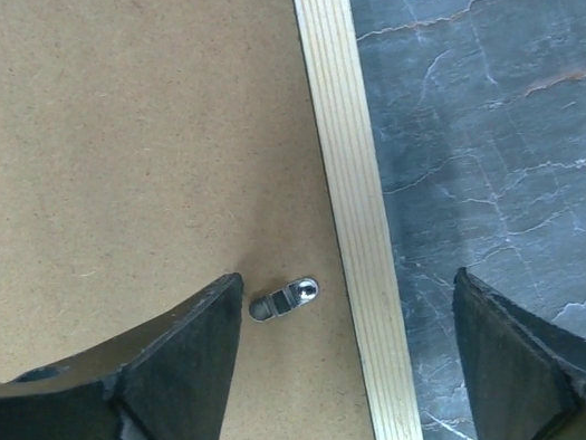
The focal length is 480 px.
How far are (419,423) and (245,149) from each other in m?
0.108

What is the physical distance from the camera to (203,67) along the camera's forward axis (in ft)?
0.509

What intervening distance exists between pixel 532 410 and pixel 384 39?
0.120 m

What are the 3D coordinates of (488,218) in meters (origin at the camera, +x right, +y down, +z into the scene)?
(0.066, -0.001, 0.157)

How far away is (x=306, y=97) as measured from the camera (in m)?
0.153

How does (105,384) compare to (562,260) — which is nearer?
(105,384)

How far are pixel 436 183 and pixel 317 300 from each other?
0.183 ft

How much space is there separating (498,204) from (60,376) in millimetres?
134

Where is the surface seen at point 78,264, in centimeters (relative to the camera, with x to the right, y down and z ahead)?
(-6.8, 1.4, 16.5)

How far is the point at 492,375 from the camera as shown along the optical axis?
0.332 ft

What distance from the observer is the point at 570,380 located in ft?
0.215

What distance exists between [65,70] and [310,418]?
13.7 centimetres

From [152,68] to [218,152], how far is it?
0.032 metres

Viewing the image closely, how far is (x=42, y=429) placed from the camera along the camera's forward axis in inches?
2.22

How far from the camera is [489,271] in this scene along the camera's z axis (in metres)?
0.159

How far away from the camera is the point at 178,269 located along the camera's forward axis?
163 mm

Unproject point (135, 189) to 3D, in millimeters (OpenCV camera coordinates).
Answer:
(-49, -10, 161)

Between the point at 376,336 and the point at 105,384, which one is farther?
the point at 376,336

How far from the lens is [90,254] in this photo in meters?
0.164

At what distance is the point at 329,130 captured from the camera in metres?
0.146

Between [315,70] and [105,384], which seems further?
[315,70]
